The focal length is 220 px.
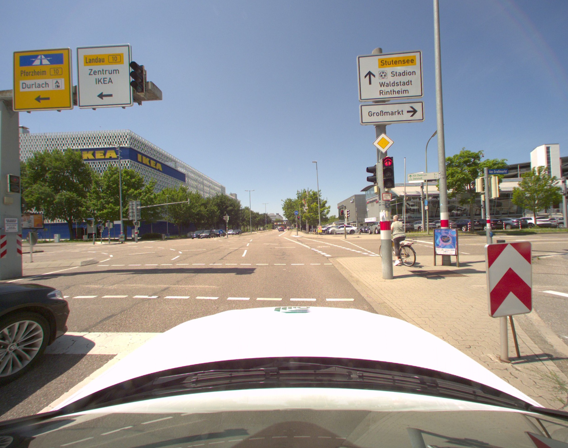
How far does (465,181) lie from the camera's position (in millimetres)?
18379

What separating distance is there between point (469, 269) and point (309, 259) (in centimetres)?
547

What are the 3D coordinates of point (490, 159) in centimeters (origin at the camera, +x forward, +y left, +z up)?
(1898, -1834, 563)

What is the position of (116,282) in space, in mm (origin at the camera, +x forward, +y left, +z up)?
(6113, 4555, -1590)

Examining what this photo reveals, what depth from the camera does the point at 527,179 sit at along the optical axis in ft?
77.1

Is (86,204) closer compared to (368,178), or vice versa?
(368,178)

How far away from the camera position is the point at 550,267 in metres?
6.47

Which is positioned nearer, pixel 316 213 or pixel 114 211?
pixel 316 213

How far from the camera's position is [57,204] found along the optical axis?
139 ft

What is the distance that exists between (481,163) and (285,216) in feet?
172

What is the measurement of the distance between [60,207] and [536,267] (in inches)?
2399

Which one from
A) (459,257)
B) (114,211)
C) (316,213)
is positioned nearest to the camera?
(459,257)

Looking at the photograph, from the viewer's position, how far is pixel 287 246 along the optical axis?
15.4 metres

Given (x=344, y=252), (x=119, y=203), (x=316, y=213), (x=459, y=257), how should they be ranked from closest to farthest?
(x=459, y=257), (x=344, y=252), (x=316, y=213), (x=119, y=203)

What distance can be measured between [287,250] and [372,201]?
5144 cm

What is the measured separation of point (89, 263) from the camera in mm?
9752

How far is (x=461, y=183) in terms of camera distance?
1851 cm

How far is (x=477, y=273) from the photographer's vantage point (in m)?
6.08

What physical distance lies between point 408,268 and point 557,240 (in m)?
14.8

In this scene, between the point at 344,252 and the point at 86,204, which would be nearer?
the point at 344,252

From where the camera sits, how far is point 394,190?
143 ft

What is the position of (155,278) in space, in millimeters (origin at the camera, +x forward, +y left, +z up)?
(6581, 3779, -1577)

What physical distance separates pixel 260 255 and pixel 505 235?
68.4 feet
